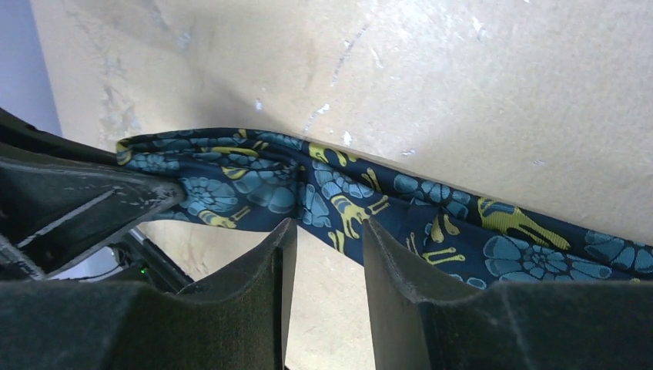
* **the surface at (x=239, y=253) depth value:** 29.3 cm
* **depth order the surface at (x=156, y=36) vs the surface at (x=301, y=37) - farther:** the surface at (x=156, y=36)
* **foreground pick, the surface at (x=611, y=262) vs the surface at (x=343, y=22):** the surface at (x=611, y=262)
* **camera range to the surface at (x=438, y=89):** 14.6 cm
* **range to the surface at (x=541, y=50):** 12.0 cm
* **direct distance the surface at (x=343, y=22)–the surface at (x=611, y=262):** 15.2 cm
